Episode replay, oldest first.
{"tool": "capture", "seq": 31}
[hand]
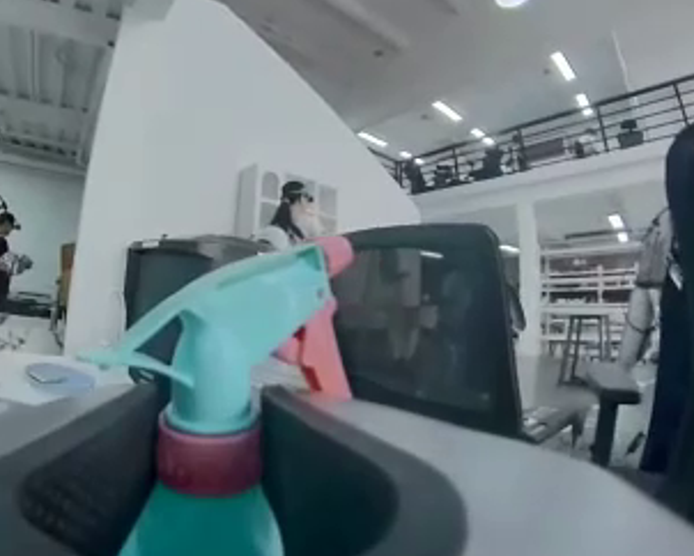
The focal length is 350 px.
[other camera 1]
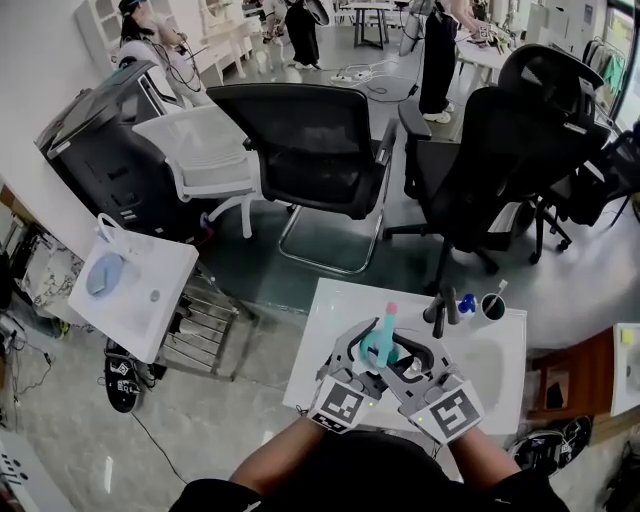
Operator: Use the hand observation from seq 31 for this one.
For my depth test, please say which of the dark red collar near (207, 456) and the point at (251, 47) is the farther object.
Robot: the point at (251, 47)
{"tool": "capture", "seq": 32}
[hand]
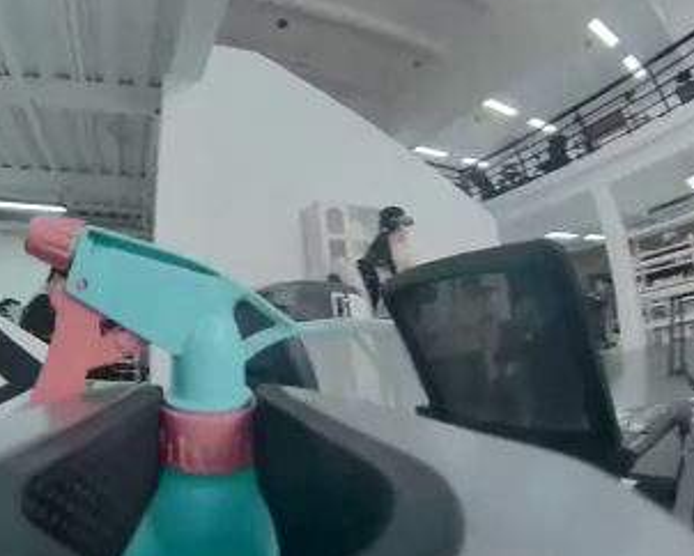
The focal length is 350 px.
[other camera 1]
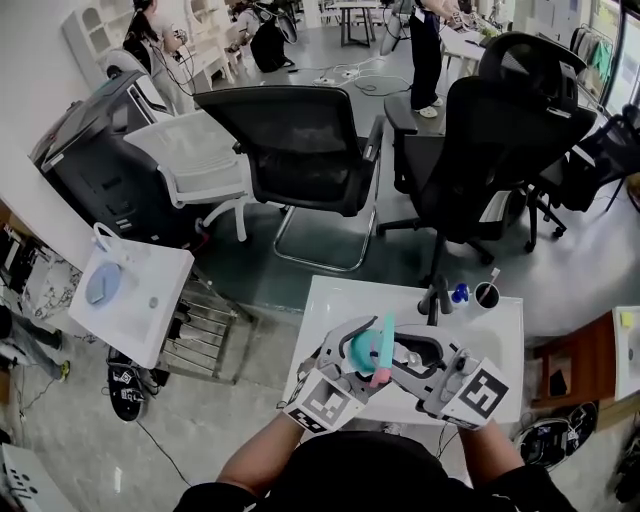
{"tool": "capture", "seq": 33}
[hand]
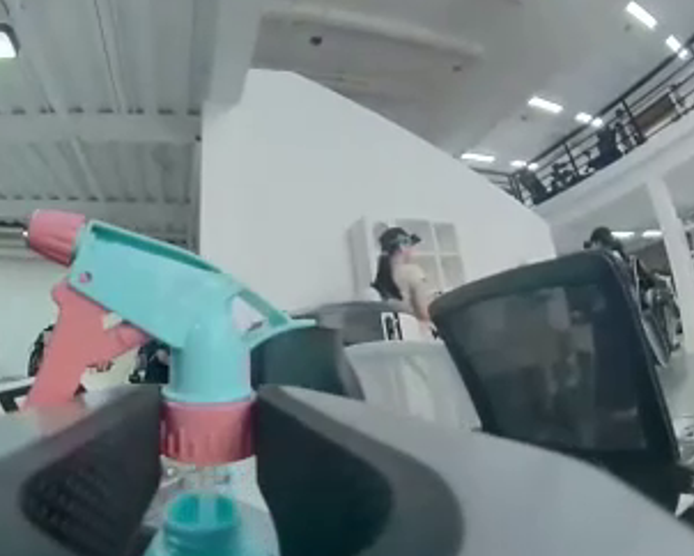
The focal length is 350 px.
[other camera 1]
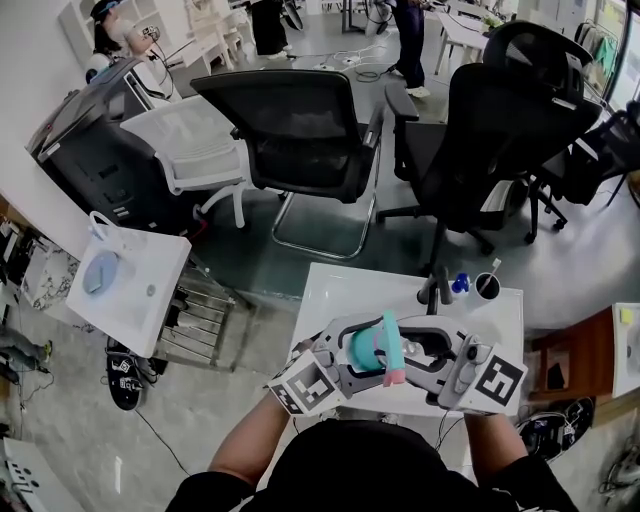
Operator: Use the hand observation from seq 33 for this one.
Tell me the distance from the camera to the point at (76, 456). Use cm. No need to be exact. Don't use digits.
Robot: six centimetres
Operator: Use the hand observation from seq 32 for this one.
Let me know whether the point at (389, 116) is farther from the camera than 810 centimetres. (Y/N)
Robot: N
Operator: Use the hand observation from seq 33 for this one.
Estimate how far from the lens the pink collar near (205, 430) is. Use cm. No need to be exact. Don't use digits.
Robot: ten centimetres
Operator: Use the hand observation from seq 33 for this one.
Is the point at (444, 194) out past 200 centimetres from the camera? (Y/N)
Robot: Y
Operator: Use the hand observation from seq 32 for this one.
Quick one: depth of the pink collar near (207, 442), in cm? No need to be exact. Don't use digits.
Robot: ten centimetres
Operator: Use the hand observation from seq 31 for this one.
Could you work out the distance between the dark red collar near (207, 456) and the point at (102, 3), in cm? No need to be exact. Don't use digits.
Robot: two hundred sixty centimetres
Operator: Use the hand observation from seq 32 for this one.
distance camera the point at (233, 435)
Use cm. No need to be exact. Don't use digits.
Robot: ten centimetres
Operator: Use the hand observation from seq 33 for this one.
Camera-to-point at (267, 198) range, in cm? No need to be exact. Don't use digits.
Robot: two hundred sixty-two centimetres
